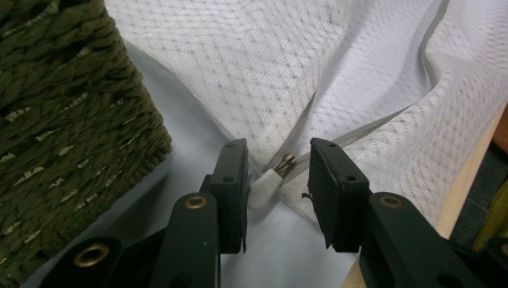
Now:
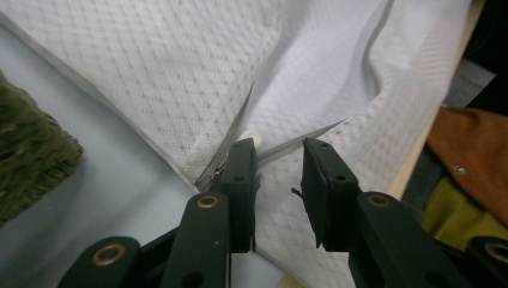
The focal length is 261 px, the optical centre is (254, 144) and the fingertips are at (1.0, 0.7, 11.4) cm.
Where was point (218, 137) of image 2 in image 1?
[287, 128]
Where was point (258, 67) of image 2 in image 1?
[324, 63]
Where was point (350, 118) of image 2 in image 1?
[410, 107]
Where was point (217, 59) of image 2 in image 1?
[287, 54]
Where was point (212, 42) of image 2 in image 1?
[283, 38]
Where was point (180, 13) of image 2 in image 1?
[252, 11]
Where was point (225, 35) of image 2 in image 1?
[294, 31]
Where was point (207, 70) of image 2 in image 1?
[277, 64]
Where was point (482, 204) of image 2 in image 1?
out of view
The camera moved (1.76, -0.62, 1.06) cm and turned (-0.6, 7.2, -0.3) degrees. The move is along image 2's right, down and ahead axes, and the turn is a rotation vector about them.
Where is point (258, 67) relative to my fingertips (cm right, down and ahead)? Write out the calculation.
Match in image 1: (324, 63)
Lens distortion: small
With the camera's turn undone = (324, 63) rotated by (0.6, -7.2, 0.3) degrees = (290, 62)
Disparity in x = 290 - 258 = 32 px
Pixels from centre = 290 - 254 = 36 px
Depth = (focal length * move right - pixels from centre * move ahead) / disparity = (261 * 1.76 - 36 * 1.06) / 32 = (459.36 - 38.16) / 32 = 421.2 / 32 = 13.2 cm
Right of the camera = (x - centre x) * depth / focal length = (258 - 254) * 13.2 / 261 = 0.2 cm
Down from the camera = (y - centre y) * depth / focal length = (67 - 144) * 13.2 / 261 = -3.9 cm
From the fingertips = (right, down, depth) - fingertips = (0.2, -3.9, 13.2) - (1.0, 0.7, 11.4) = (-0.8, -4.6, 1.8) cm
If I closed now, would that point be between the fingertips? no
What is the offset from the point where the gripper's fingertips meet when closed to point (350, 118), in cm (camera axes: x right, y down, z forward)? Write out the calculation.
Match in image 1: (410, 107)
Lens distortion: small, but the parallax is too slight for a reliable depth
Depth by eye ≈ 14.6 cm
Right of the camera = (x - centre x) * depth / focal length = (350 - 254) * 14.6 / 261 = 5.4 cm
Down from the camera = (y - centre y) * depth / focal length = (118 - 144) * 14.6 / 261 = -1.5 cm
From the fingertips = (right, down, depth) - fingertips = (5.4, -1.5, 14.6) - (1.0, 0.7, 11.4) = (4.4, -2.2, 3.2) cm
If I closed now, would that point be between the fingertips? no
